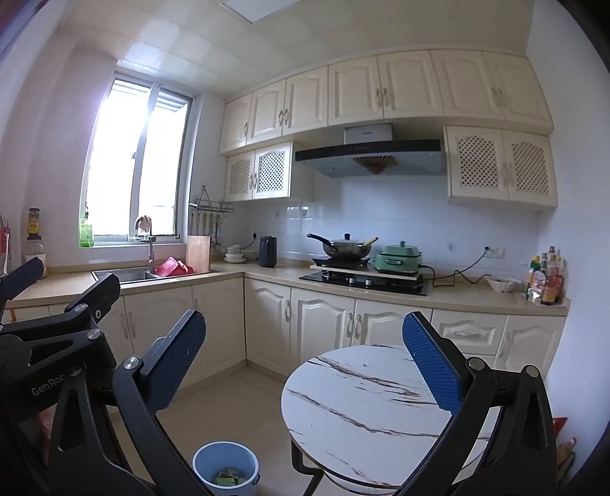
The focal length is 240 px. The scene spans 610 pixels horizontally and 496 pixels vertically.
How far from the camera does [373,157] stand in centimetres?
121.6

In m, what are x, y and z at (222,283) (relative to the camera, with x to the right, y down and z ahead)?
(-0.507, 0.242, 1.423)

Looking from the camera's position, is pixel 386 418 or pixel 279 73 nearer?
pixel 386 418

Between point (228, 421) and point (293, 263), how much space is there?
1.333 metres

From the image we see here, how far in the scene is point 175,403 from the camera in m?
1.086

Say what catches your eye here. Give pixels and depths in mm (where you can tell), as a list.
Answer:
- light blue trash bin (225, 470)
- marble-patterned round table (362, 405): 426 mm

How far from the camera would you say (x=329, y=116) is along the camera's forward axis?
1.330 meters

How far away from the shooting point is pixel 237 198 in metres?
1.943

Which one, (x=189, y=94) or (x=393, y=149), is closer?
(x=393, y=149)

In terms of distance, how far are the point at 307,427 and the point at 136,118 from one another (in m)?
2.190

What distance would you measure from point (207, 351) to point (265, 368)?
0.444 meters

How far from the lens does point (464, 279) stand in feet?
4.171

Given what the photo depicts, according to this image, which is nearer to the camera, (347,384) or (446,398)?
(446,398)

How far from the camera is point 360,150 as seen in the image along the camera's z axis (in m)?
1.207

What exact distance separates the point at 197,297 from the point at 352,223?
3.874 ft

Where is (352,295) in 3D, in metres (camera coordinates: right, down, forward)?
(0.253, 0.255, 1.165)

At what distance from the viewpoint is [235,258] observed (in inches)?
73.19

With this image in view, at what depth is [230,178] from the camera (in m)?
1.995
